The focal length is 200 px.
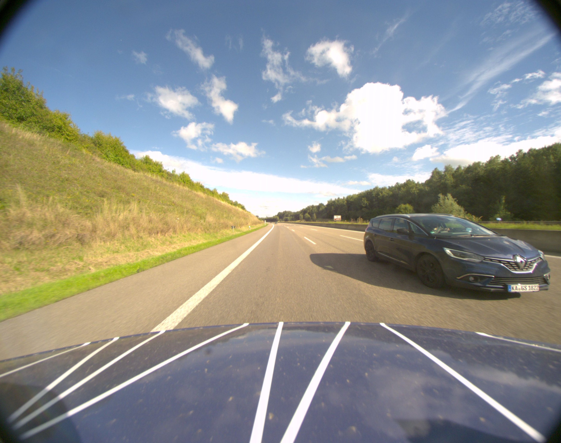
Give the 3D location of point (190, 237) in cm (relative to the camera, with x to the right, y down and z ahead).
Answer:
(-811, 124, 1757)

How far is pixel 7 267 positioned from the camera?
5.87 metres

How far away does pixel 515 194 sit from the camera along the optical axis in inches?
1859

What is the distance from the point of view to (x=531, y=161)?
52.2 meters

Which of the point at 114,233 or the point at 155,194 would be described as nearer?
the point at 114,233

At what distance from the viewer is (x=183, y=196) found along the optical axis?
3310 cm

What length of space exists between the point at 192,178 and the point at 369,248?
61551 mm

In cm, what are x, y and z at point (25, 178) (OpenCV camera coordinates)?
(-1361, -243, 1049)

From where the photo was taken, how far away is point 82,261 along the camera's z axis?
306 inches

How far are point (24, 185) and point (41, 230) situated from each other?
193 inches

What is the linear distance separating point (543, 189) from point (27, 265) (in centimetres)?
7418

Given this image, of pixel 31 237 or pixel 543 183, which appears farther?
pixel 543 183

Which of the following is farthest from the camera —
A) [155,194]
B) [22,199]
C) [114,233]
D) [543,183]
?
[543,183]

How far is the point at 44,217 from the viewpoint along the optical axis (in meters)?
8.12

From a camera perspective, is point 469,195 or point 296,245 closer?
point 296,245

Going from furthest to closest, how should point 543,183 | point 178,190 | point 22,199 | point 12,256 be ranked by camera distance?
point 543,183 > point 178,190 > point 22,199 > point 12,256

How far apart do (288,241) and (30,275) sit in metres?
12.8

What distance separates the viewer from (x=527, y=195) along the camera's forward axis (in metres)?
46.4

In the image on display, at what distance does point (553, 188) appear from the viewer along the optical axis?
40.6 metres

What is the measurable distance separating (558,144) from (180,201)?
291ft

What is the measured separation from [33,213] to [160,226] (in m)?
6.36

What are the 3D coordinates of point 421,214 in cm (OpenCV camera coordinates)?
(5066, -343, 7133)

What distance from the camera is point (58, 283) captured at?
6277 mm
